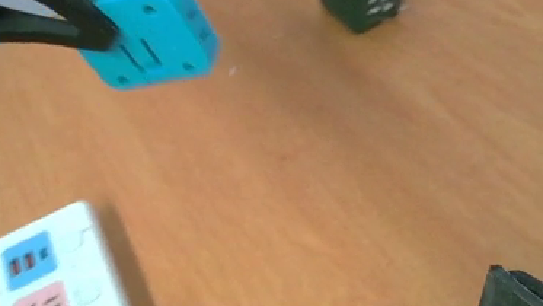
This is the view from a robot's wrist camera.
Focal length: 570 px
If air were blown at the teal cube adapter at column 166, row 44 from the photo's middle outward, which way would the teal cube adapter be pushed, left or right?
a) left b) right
a
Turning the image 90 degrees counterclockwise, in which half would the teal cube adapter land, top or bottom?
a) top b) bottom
b
